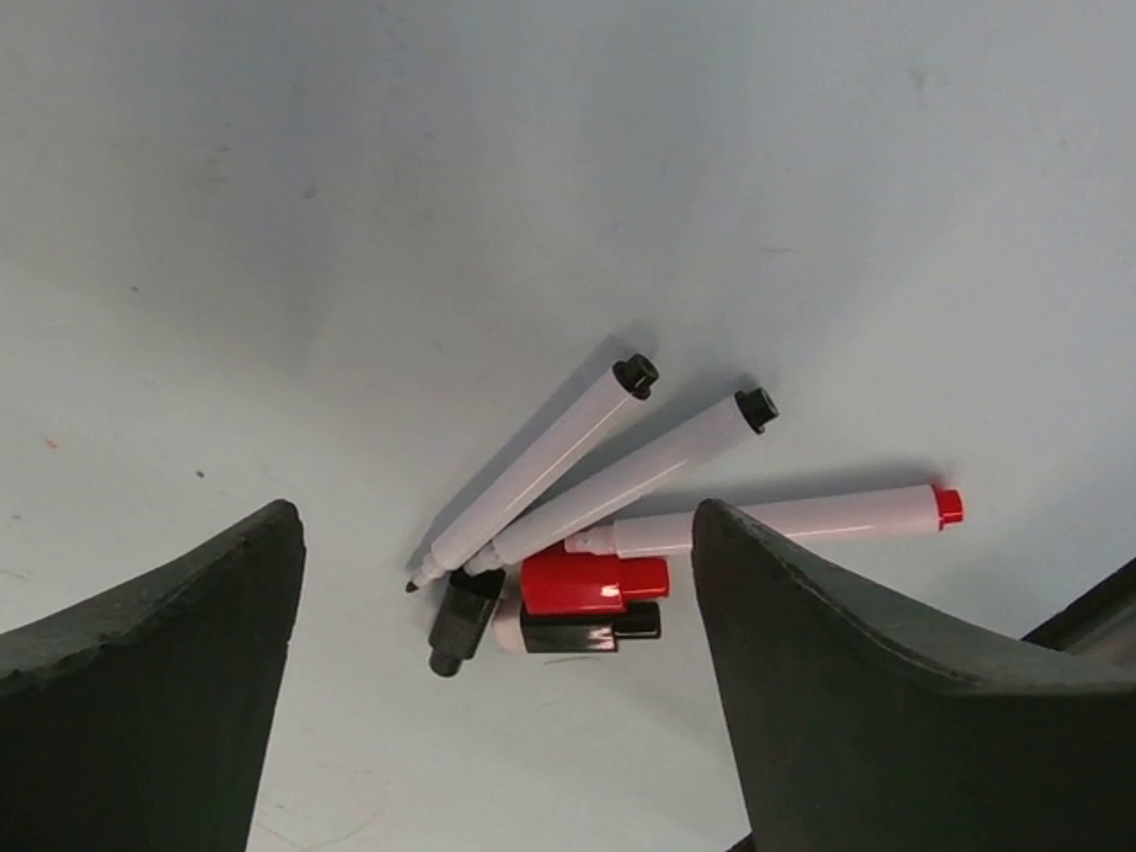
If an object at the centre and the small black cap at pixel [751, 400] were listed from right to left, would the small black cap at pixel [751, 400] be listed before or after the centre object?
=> before
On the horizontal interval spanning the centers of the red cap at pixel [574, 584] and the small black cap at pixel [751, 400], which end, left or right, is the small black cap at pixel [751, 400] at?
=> right
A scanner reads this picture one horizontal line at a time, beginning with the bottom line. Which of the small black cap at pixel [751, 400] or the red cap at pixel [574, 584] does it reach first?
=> the red cap
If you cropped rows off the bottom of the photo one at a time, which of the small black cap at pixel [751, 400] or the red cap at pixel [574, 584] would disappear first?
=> the red cap
